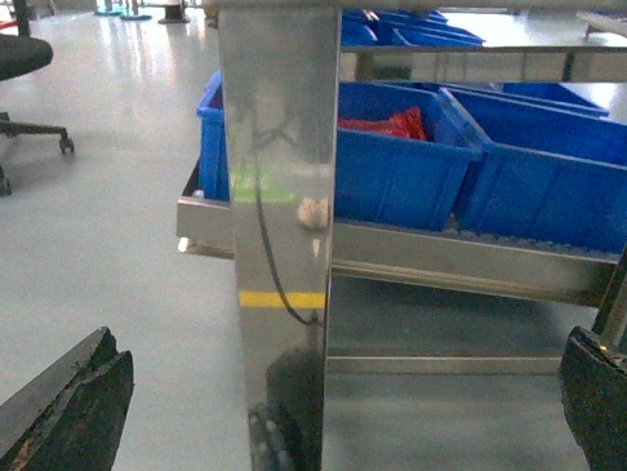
How much distance separates the camera from the spot at pixel x=116, y=414? Give it in inches. Number only.
Answer:
3.7
What's the z-distance of the spot at pixel x=76, y=376 from the camera? Give it in inches. Number only.
Answer:
3.1
Do you think the spot at pixel x=212, y=119 or the spot at pixel x=512, y=213 is closer to the camera?
Answer:
spot at pixel x=212, y=119
Distance between the spot at pixel x=457, y=134 and the spot at pixel x=76, y=376 please
Give it in inches. Number only.
Answer:
37.1
Need depth of the spot at pixel x=457, y=134 from the camera. Give it in inches. Number only.
Answer:
37.4
